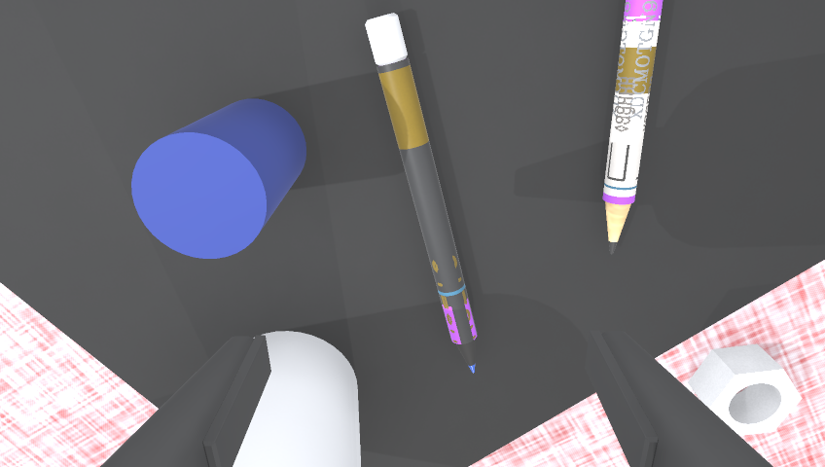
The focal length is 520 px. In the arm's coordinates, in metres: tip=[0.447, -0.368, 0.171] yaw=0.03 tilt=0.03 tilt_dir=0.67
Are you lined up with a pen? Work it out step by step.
Pen: at (422, 178)
Spot straight below the gripper: (419, 213)
Offset right in the image: about 0.001 m
Offset up in the image: about 0.014 m
Image right, in the arm's axes = (cos(yaw), sin(yaw)) = (cos(0.03), sin(0.03)) = (1.000, 0.030)
Image up, in the arm's axes = (-sin(yaw), cos(yaw)) = (-0.030, 1.000)
Move = offset right * image right + offset up * image up = 0.001 * (1.000, 0.030) + 0.014 * (-0.030, 1.000) = (0.001, 0.014) m
Target = tip + move = (0.447, -0.368) + (0.001, 0.014) = (0.448, -0.354) m
Distance to move = sqrt(0.001^2 + 0.014^2) = 0.014 m
Lined up (within 0.02 m)? 0.014 < 0.02, so yes
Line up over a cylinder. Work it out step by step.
Cylinder: at (219, 178)
Spot straight below the gripper: (419, 213)
Offset right in the image: about -0.050 m
Offset up in the image: about 0.029 m
Image right, in the arm's axes = (cos(yaw), sin(yaw)) = (cos(0.03), sin(0.03)) = (1.000, 0.030)
Image up, in the arm's axes = (-sin(yaw), cos(yaw)) = (-0.030, 1.000)
Move = offset right * image right + offset up * image up = -0.050 * (1.000, 0.030) + 0.029 * (-0.030, 1.000) = (-0.051, 0.028) m
Target = tip + move = (0.447, -0.368) + (-0.051, 0.028) = (0.396, -0.340) m
Distance to move = sqrt((-0.051)^2 + 0.028^2) = 0.058 m
Lined up already (within 0.02 m)? 0.058 >= 0.02, so no
